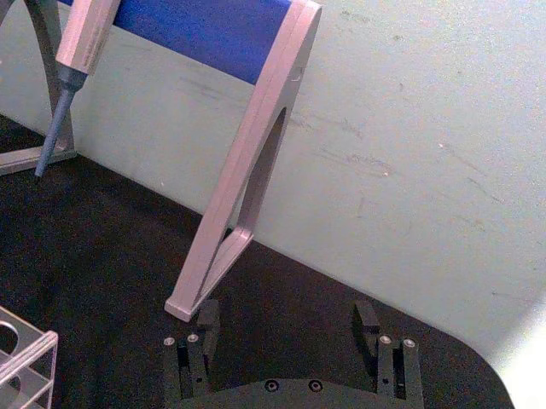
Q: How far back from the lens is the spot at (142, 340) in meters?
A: 0.266 meters
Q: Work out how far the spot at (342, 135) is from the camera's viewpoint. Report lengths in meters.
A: 0.380 meters
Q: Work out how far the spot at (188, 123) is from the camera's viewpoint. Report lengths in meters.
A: 0.428 meters
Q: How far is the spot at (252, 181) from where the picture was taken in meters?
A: 0.376 meters
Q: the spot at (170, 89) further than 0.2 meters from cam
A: yes
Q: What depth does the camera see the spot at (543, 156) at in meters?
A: 0.333 meters
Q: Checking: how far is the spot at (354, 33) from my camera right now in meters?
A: 0.341 meters
